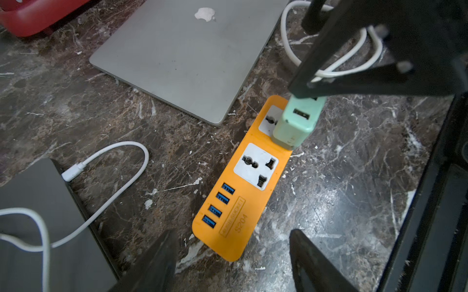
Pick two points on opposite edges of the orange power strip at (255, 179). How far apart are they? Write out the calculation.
Real span ~ 4.8 cm
Edges: (228, 163), (273, 190)
Apparent span = sqrt((273 - 228)**2 + (190 - 163)**2) = 52 px
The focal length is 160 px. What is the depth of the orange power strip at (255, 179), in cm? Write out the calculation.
Depth = focal length * real span / apparent span = 160 * 4.8 / 52 = 14.8 cm
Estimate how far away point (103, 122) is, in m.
0.21
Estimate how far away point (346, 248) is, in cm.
16.2
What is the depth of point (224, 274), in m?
0.16
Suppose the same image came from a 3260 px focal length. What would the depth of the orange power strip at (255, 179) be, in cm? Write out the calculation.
Depth = focal length * real span / apparent span = 3260 * 4.8 / 52 = 300.9 cm
